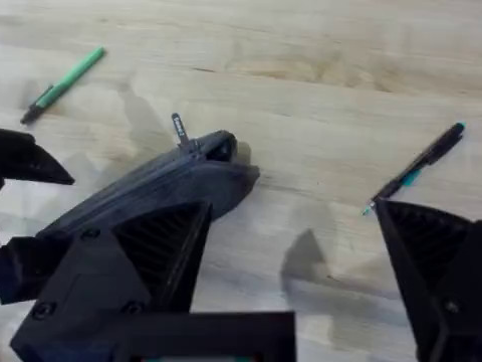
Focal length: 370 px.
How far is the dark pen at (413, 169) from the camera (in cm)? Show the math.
True size ≈ 14.4 cm
Edge pixels: (362, 214), (464, 126)
Apparent size = √((464 - 362)² + (214 - 126)²) = 135 px
Depth = focal length · true size / apparent size = 370 · 14.4 / 135 = 39.5 cm
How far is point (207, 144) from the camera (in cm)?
37.2
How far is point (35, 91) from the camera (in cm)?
50.3
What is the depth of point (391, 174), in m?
0.403
